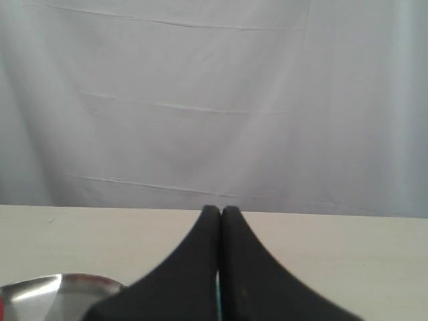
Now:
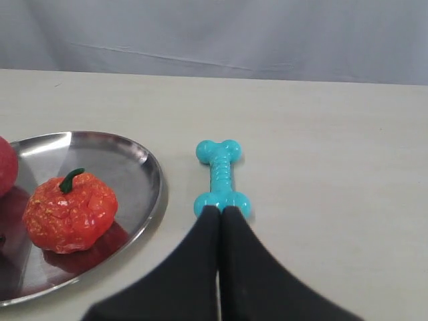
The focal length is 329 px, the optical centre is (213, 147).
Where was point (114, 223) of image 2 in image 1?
out of view
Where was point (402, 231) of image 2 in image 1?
out of view
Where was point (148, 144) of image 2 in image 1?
hidden
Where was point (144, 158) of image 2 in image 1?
hidden
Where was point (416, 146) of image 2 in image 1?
[400, 282]
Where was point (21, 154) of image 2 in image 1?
[9, 300]
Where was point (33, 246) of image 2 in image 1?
out of view
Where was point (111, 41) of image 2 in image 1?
[107, 174]
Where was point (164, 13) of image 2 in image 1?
[158, 149]
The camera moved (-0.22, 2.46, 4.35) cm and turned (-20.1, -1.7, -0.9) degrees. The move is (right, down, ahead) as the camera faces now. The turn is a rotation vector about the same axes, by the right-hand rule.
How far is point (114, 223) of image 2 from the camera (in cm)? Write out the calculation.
Match in image 1: out of view, so can't triangulate
Depth by eye ≈ 34.9 cm
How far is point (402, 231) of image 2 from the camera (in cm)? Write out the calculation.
Match in image 1: out of view, so can't triangulate
Depth by eye ≈ 34.2 cm
